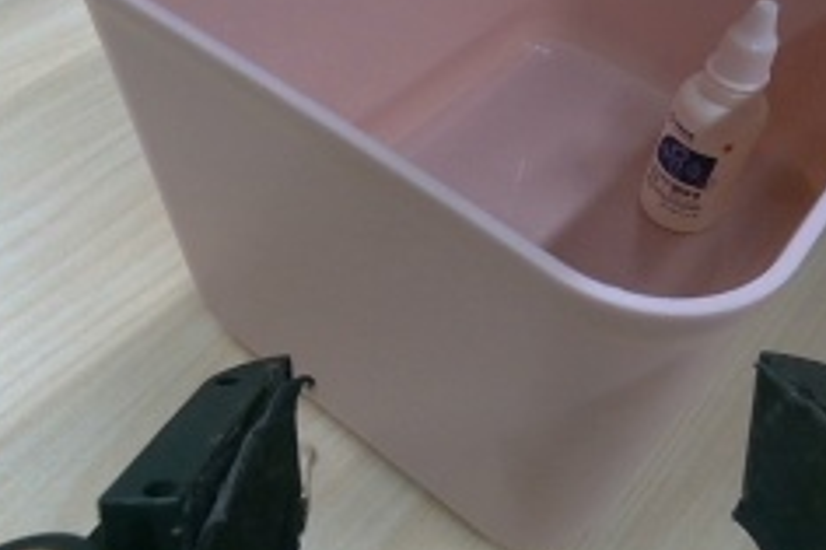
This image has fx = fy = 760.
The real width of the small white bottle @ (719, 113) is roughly 3.0 centimeters.
